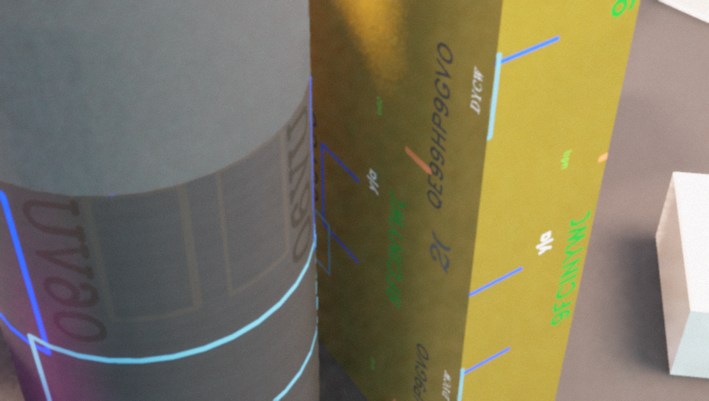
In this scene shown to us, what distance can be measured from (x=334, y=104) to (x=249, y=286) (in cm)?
7.4

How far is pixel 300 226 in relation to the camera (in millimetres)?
239

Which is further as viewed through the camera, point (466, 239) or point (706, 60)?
point (706, 60)

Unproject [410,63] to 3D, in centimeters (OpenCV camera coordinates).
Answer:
(1.2, -3.0, 24.6)

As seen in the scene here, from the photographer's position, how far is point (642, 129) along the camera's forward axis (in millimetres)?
448

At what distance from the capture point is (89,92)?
0.183 metres

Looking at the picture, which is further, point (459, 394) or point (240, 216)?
point (459, 394)

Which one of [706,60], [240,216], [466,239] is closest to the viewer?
[240,216]

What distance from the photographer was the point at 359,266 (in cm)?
31.4

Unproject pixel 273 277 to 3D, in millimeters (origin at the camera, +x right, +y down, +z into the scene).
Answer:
(-17, 16, 235)

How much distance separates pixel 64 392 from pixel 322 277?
11.3 cm

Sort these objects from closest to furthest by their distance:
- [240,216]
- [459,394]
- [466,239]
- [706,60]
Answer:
[240,216] < [466,239] < [459,394] < [706,60]

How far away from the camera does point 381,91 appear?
26.2cm

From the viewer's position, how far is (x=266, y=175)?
21.5 centimetres

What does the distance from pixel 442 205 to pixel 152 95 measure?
9.2 cm

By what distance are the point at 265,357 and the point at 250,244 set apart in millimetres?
38

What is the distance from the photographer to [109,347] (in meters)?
0.228

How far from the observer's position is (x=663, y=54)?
485mm

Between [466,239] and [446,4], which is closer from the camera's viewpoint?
[446,4]

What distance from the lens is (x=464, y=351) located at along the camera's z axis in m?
0.279

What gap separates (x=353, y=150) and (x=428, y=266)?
0.037 metres

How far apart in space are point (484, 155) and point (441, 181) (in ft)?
0.072

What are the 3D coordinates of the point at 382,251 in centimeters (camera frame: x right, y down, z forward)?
(0.7, 1.3, 29.7)
